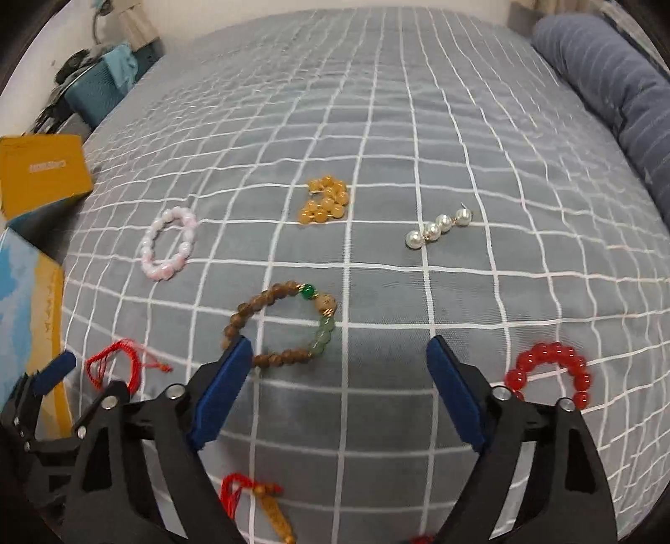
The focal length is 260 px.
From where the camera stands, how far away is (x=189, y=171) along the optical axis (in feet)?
0.758

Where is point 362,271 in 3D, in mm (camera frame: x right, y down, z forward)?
(12, -1, 157)

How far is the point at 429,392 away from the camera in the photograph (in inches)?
4.87

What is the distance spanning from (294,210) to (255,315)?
0.272ft

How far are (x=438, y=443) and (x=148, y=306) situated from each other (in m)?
0.220

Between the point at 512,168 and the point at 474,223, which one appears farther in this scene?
the point at 512,168

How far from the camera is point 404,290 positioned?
150 mm

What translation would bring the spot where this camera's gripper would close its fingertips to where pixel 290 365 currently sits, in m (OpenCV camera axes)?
(-0.030, 0.015, 0.006)

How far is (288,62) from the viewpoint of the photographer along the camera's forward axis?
15.10 inches

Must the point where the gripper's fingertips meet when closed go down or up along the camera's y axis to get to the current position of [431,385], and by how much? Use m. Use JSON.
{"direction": "down", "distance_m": 0.025}

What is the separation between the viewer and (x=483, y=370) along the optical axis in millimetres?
125

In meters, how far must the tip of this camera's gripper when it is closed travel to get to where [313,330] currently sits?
0.022

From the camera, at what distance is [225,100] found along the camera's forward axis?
1.071ft

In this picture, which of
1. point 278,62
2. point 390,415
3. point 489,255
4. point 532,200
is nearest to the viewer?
point 390,415

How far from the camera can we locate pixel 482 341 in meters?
0.132

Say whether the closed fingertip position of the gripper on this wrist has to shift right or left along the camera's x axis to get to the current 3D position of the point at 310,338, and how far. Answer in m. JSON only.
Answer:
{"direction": "left", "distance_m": 0.019}

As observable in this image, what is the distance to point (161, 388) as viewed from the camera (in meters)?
0.133

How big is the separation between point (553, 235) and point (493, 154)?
0.104 metres

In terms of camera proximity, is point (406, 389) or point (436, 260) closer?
point (406, 389)

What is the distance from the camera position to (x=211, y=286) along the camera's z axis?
0.522 feet

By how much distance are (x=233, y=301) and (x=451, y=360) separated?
129mm

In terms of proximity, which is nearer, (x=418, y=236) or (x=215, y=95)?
(x=418, y=236)

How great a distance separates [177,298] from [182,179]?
14.8 centimetres

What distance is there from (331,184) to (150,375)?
0.655 ft

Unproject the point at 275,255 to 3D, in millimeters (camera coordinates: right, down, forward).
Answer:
(-44, -11, 167)

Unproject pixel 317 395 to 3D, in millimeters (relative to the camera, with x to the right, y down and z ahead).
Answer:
(-13, 66, 128)

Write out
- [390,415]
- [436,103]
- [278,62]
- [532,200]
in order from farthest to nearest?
[278,62]
[436,103]
[532,200]
[390,415]
